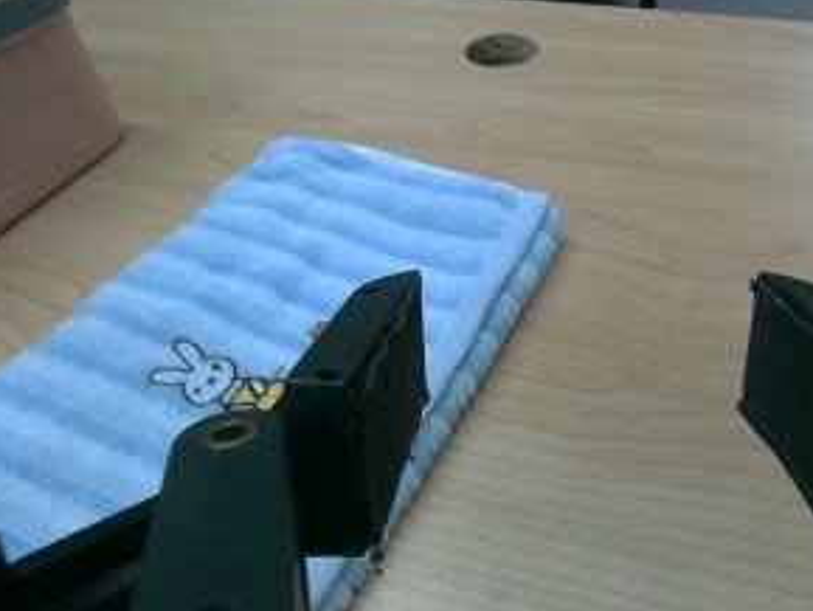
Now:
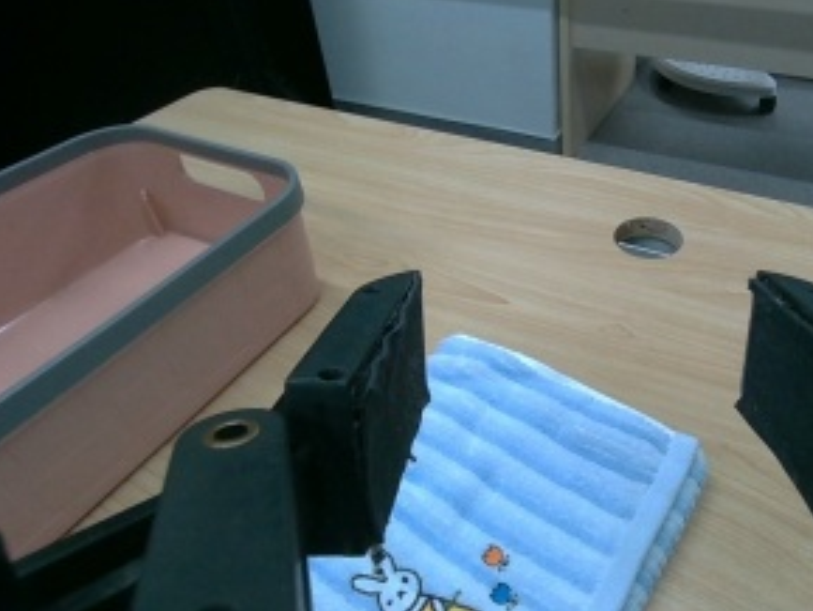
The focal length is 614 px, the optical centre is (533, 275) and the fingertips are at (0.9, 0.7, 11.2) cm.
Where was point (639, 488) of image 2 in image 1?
[486, 244]
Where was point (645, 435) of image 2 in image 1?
[491, 195]
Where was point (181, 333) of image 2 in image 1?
out of view
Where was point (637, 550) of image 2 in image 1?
[482, 296]
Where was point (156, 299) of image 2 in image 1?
out of view
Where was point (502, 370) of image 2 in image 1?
[330, 160]
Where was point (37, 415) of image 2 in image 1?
out of view
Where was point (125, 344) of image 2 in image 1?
out of view
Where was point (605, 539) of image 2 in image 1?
[450, 297]
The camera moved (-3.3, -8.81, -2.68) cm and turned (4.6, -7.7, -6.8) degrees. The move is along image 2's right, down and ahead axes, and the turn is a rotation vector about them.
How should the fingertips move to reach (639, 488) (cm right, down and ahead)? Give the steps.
In image 1: (486, 244)
Lens distortion: small
Corrected for the turn = (486, 244) rotated by (-4.6, 7.7, 6.8) degrees = (570, 293)
Shift in y = 293 - 488 = -195 px
Pixels from centre = 293 - 275 = 18 px
Depth = (focal length * move down - pixels from centre * move ahead) / shift = (614 * (-8.81) - 18 * (-2.68)) / (-195) = (-5409.34 - (-48.24)) / (-195) = -5361.1 / (-195) = 27.5 cm
Right of the camera = (x - centre x) * depth / focal length = (639 - 533) * 27.5 / 614 = 4.7 cm
Down from the camera = (y - centre y) * depth / focal length = (488 - 275) * 27.5 / 614 = 9.5 cm
Offset = (right, down, depth) - fingertips = (4.7, 9.5, 27.5) - (0.9, 0.7, 11.2) = (3.8, 8.8, 16.3) cm
Would the fingertips close on that exact spot? no
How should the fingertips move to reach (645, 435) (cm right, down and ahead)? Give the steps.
In image 1: (491, 195)
Lens distortion: small
Corrected for the turn = (491, 195) rotated by (-4.6, 7.7, 6.8) degrees = (580, 245)
Shift in y = 245 - 435 = -190 px
Pixels from centre = 245 - 275 = -30 px
Depth = (focal length * move down - pixels from centre * move ahead) / shift = (614 * (-8.81) - (-30) * (-2.68)) / (-190) = (-5409.34 - 80.4) / (-190) = -5489.74 / (-190) = 28.9 cm
Right of the camera = (x - centre x) * depth / focal length = (645 - 533) * 28.9 / 614 = 5.3 cm
Down from the camera = (y - centre y) * depth / focal length = (435 - 275) * 28.9 / 614 = 7.5 cm
Offset = (right, down, depth) - fingertips = (5.3, 7.5, 28.9) - (0.9, 0.7, 11.2) = (4.4, 6.8, 17.7) cm
Would the fingertips close on that exact spot? no
